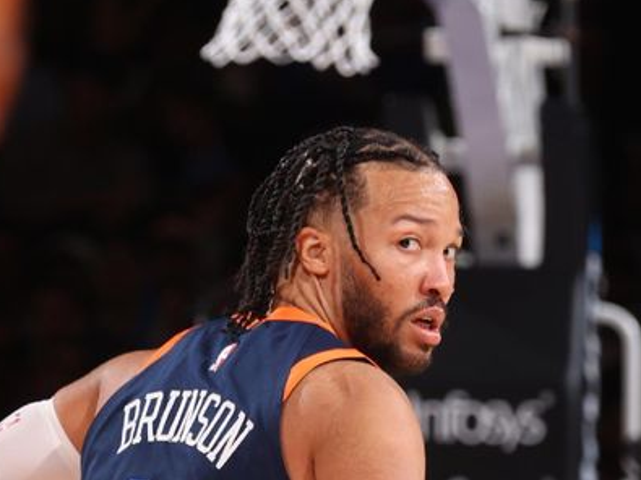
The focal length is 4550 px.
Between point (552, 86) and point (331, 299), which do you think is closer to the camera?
point (331, 299)

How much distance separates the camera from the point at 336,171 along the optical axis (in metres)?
7.01

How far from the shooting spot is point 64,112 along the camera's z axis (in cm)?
1954

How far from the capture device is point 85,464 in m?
6.87

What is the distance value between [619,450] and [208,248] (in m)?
2.40

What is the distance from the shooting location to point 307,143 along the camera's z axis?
7.20 metres

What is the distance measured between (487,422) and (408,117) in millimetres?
968

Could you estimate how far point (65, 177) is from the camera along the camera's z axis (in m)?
19.3

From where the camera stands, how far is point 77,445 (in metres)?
7.23

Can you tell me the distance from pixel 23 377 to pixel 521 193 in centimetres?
451

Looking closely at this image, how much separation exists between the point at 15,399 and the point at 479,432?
6077 millimetres

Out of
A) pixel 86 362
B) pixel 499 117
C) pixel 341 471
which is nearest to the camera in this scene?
pixel 341 471

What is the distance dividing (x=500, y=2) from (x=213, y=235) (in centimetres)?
628

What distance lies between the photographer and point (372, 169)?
694 cm

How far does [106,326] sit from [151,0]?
3.32 m

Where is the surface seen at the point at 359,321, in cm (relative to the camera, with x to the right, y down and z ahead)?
(6, 12, 682)

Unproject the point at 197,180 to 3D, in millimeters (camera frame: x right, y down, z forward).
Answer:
(-516, -248, 19045)

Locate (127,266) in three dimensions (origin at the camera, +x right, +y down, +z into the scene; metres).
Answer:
(-0.75, 0.10, 17.67)

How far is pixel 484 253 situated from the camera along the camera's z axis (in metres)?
11.5

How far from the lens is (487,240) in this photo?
37.5 ft

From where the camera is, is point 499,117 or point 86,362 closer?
point 499,117

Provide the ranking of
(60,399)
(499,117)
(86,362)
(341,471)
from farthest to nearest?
(86,362) > (499,117) > (60,399) > (341,471)
